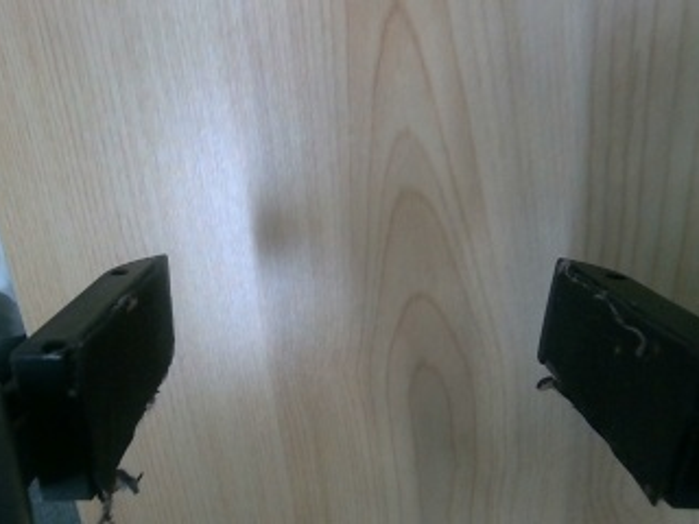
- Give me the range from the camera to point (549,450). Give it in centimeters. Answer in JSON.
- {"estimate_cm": 14.7}
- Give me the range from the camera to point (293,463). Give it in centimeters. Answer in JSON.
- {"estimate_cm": 15.3}
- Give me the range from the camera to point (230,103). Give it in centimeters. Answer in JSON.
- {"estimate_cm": 12.5}
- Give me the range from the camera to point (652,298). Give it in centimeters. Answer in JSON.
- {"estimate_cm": 8.0}
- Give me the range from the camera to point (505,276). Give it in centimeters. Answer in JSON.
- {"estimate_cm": 13.4}
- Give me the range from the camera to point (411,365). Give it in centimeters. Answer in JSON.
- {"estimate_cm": 14.2}
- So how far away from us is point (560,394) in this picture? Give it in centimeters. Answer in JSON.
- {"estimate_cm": 14.3}
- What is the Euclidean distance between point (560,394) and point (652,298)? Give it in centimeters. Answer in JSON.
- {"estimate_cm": 7.1}
